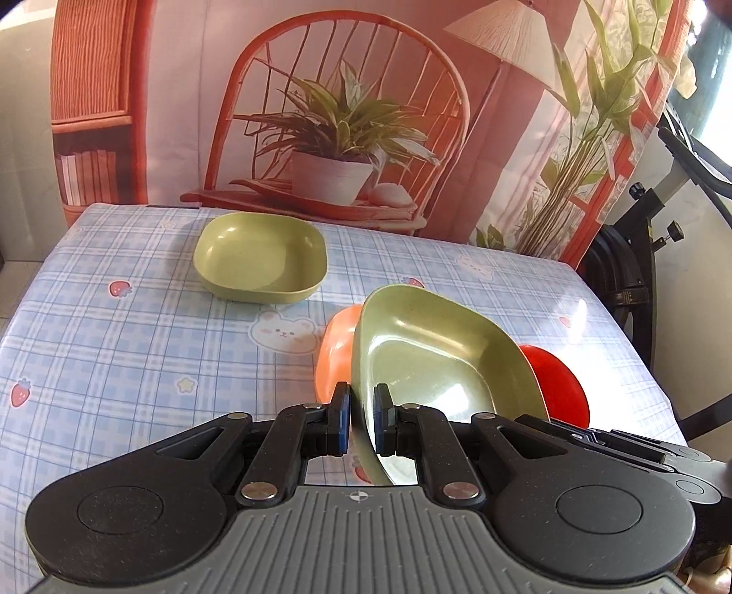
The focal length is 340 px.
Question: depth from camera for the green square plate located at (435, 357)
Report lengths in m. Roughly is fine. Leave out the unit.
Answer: 0.22

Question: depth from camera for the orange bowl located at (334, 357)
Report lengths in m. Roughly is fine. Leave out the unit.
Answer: 0.31

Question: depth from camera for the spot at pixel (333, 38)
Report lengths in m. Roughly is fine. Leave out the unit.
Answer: 0.38

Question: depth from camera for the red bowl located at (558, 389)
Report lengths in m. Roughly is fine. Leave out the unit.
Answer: 0.32

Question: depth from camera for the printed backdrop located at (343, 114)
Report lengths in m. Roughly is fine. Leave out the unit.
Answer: 0.48

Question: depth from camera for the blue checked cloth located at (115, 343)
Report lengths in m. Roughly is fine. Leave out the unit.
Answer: 0.26

